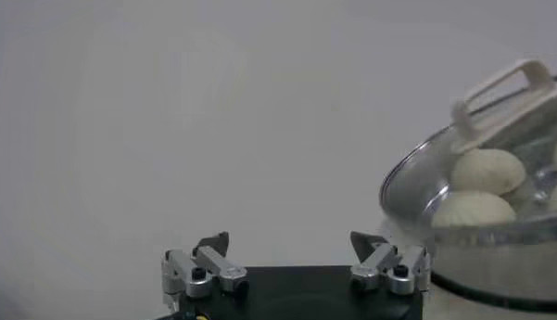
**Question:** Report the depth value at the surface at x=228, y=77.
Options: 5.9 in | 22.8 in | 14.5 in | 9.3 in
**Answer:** 22.8 in

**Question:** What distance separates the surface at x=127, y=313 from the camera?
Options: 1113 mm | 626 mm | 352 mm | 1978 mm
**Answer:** 626 mm

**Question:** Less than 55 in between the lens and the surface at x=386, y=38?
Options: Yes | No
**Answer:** Yes

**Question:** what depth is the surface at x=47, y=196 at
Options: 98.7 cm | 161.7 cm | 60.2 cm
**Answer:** 60.2 cm

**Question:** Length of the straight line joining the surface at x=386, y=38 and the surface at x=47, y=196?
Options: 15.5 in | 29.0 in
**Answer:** 29.0 in

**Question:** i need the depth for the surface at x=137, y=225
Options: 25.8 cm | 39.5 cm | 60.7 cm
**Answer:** 60.7 cm

